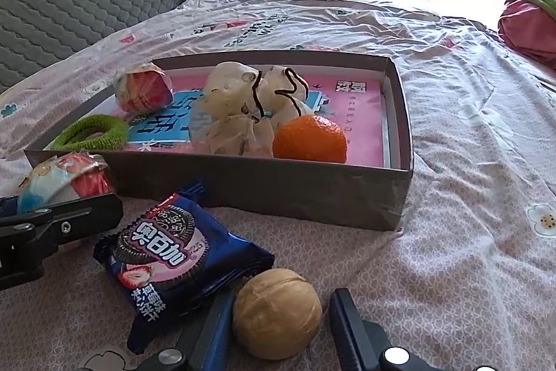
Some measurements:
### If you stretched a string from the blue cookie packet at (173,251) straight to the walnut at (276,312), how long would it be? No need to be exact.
Approximately 51 millimetres

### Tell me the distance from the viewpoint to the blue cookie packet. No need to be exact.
Approximately 120 millimetres

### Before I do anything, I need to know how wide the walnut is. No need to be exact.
Approximately 33 millimetres

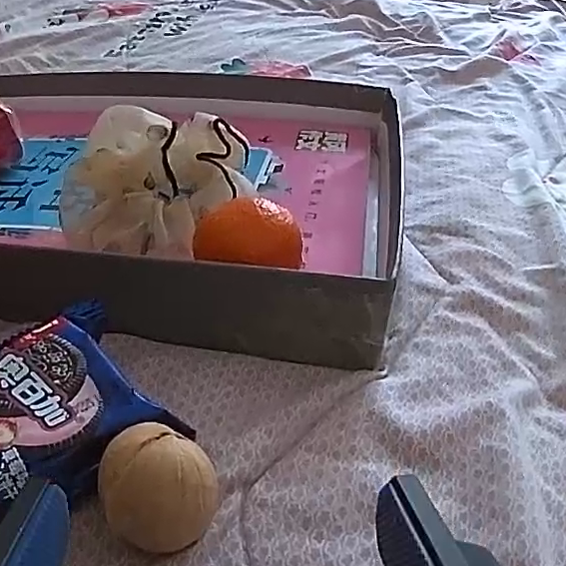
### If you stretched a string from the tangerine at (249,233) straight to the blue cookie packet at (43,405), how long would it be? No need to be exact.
Approximately 92 millimetres

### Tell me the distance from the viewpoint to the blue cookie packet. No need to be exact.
Approximately 169 millimetres

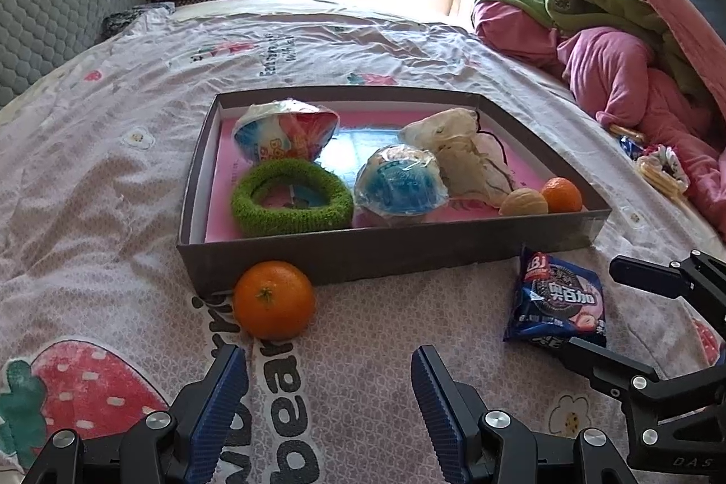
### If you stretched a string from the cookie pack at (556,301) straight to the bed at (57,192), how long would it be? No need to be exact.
Approximately 363 millimetres

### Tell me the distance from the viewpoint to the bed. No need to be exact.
Approximately 220 millimetres

